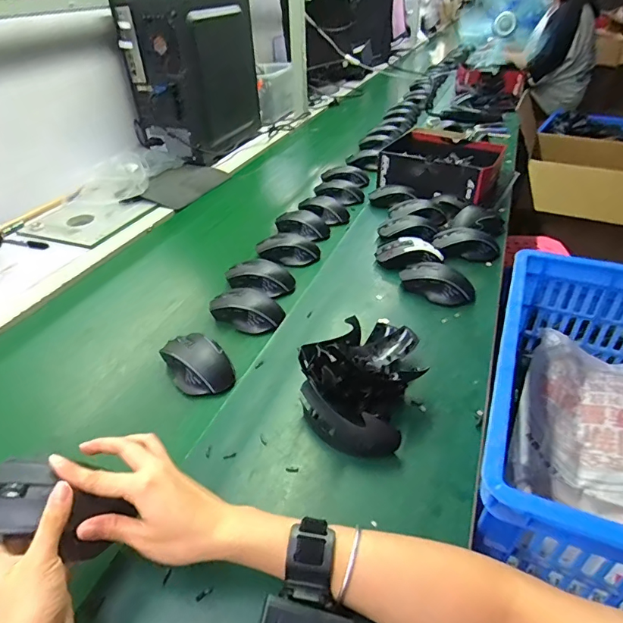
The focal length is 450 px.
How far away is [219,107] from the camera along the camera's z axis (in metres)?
1.25

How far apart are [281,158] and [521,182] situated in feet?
2.71

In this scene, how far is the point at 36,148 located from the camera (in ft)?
3.13

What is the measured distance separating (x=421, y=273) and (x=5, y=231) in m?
0.84

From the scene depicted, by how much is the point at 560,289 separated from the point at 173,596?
26.84 inches

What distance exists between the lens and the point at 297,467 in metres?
0.48

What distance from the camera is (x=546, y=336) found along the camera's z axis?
0.73 metres

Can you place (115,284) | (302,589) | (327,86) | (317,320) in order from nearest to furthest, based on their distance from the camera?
(302,589)
(317,320)
(115,284)
(327,86)

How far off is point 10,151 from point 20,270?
0.912 ft

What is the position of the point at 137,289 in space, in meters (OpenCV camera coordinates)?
(-0.316, -0.039, 0.814)

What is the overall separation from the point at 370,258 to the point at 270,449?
1.382ft

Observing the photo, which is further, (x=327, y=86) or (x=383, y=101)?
(x=383, y=101)

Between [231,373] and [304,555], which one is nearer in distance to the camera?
[304,555]

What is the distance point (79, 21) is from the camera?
98.0cm

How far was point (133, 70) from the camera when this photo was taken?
1109 millimetres

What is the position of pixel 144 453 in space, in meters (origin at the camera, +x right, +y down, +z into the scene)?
(-0.147, 0.125, 0.395)

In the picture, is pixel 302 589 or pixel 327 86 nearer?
pixel 302 589

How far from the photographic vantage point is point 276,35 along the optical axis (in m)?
1.78

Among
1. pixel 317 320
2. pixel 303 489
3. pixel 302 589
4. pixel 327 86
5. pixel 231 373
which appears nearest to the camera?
pixel 302 589

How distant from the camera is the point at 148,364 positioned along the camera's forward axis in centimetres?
61.2

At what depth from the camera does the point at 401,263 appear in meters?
0.77

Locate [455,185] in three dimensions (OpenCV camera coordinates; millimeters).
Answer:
(313, -275, 976)

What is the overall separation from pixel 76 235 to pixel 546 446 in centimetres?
92.5
